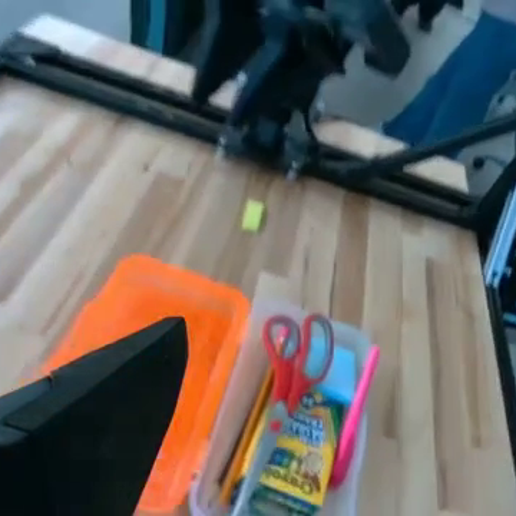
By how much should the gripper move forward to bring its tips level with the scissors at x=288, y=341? Around 11.9 inches to go.
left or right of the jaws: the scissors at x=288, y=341 Left, as far as I can tell.
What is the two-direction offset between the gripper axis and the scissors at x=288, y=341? Shift 1.8 inches to the left and 6.8 inches down.
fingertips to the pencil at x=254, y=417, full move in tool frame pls Measured from the fingertips in the gripper's own frame, the pencil at x=254, y=417 lies 3.0 inches to the left, 8.8 inches down and 9.9 inches forward.
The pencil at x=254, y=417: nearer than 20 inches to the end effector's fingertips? Yes.
